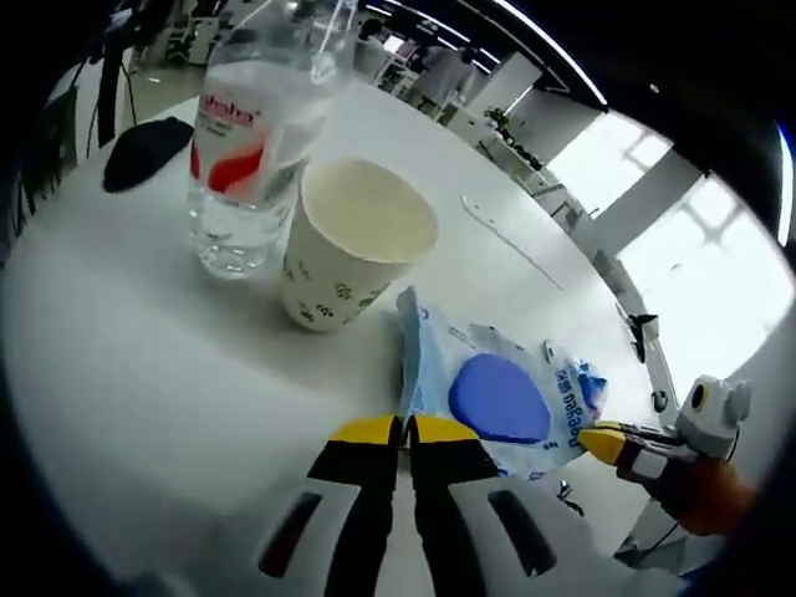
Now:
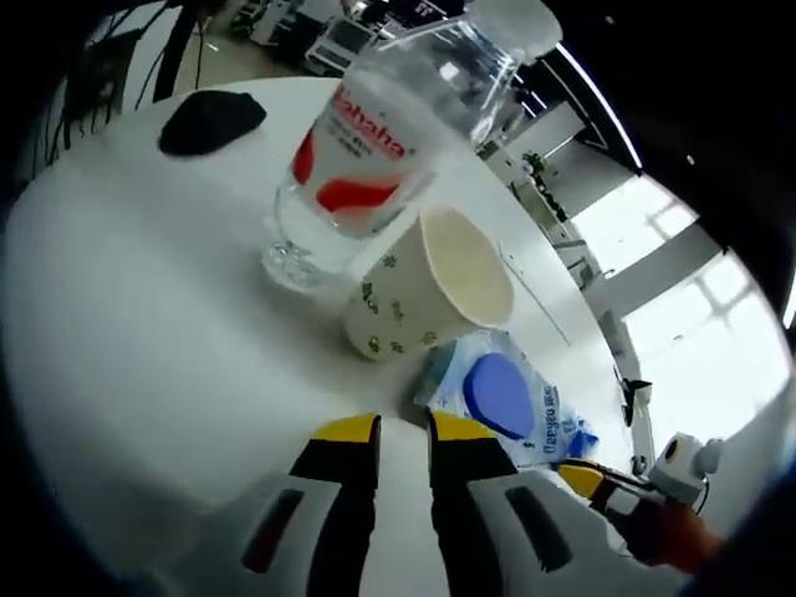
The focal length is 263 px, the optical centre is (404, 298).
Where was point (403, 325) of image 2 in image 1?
[314, 283]
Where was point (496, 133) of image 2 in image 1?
[452, 95]
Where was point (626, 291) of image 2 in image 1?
[615, 228]
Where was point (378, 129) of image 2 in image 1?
[229, 107]
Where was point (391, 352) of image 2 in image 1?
[323, 318]
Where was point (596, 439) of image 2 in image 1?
[604, 381]
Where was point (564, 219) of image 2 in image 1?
[538, 167]
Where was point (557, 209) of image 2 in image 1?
[530, 159]
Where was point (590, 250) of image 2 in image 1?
[570, 193]
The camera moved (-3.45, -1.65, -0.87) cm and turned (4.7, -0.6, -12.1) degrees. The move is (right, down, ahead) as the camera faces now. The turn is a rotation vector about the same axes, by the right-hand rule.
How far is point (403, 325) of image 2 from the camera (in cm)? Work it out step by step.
Match in image 1: (314, 283)
Lens distortion: small
Without the rotation = (314, 283) rotated by (-4.7, 0.6, 12.1) degrees = (320, 286)
Disparity in x = 320 − 403 = -83 px
Pixels from centre = 320 − 404 = -84 px
Depth = (focal length × move right − pixels from centre × move ahead) ÷ disparity = (263 × (-3.45) − (-84) × (-0.87)) ÷ (-83) = (-907.35 − 73.08) ÷ (-83) = -980.43 ÷ (-83) = 11.8 cm
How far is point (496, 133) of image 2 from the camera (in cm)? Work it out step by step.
Match in image 1: (452, 95)
Lens distortion: too large to triangulate
Depth by eye ≈ 219.3 cm
